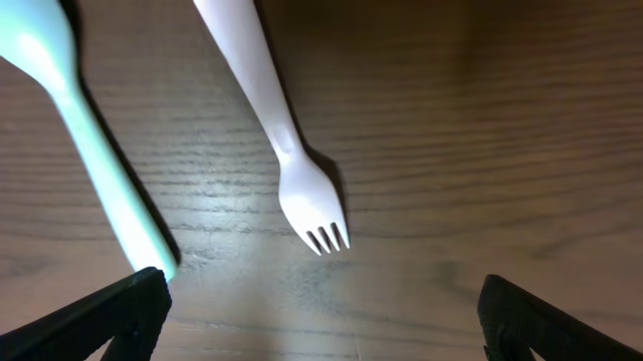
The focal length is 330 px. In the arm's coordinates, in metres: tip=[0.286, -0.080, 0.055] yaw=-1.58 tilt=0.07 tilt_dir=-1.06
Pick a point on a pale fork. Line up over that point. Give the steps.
Pale fork: at (308, 200)
Where the gripper would land: (311, 205)
Error right in the image ≈ -0.001 m
Error up in the image ≈ 0.003 m
Image right, in the arm's axes = (cos(yaw), sin(yaw)) = (cos(-1.58), sin(-1.58)) = (-0.009, -1.000)
Image up, in the arm's axes = (-sin(yaw), cos(yaw)) = (1.000, -0.009)
Move = error right · image right + error up · image up = -0.001 · (-0.009, -1.000) + 0.003 · (1.000, -0.009) = (0.003, 0.001) m
Goal = tip + move = (0.286, -0.080) + (0.003, 0.001) = (0.289, -0.079) m
Distance to move = √(0.003² + 0.001²) = 0.003 m
Already lined up (within 0.02 m)? 0.003 < 0.02, so yes
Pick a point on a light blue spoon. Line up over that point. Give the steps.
Light blue spoon: at (36, 39)
Where the gripper would land: (311, 205)
Error right in the image ≈ -0.102 m
Error up in the image ≈ 0.071 m
Image right, in the arm's axes = (cos(yaw), sin(yaw)) = (cos(-1.58), sin(-1.58)) = (-0.009, -1.000)
Image up, in the arm's axes = (-sin(yaw), cos(yaw)) = (1.000, -0.009)
Move = error right · image right + error up · image up = -0.102 · (-0.009, -1.000) + 0.071 · (1.000, -0.009) = (0.072, 0.101) m
Goal = tip + move = (0.286, -0.080) + (0.072, 0.101) = (0.358, 0.021) m
Distance to move = √(0.072² + 0.101²) = 0.124 m
Already lined up (within 0.02 m)? 0.124 ≥ 0.02, so no
